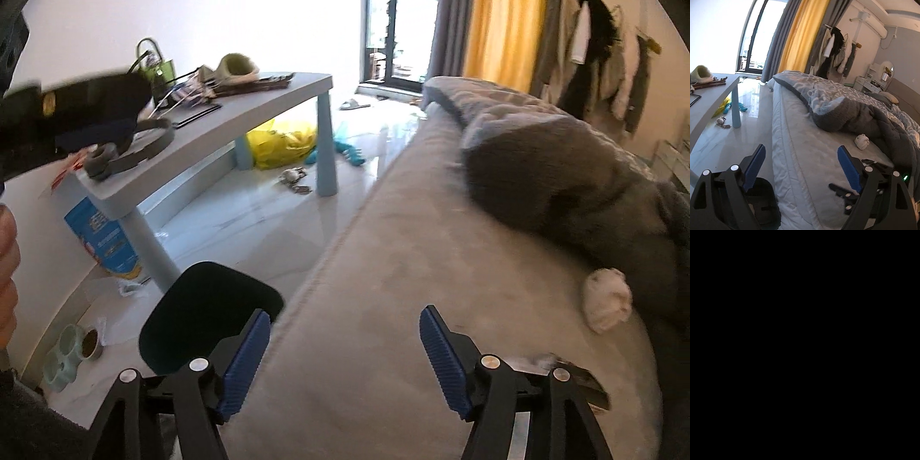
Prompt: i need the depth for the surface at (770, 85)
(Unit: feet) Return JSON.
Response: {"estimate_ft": 4.1}

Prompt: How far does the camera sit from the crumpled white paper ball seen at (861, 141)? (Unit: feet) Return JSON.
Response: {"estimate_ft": 1.3}

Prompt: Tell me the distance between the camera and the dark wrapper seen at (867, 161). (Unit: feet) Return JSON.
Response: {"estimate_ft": 1.1}

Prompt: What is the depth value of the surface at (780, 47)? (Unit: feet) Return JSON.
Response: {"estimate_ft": 5.0}

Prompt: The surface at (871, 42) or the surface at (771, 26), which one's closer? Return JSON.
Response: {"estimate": "surface at (771, 26)"}

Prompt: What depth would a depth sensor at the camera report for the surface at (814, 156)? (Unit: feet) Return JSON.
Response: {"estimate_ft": 1.0}

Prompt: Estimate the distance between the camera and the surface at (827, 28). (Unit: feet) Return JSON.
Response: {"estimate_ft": 4.4}

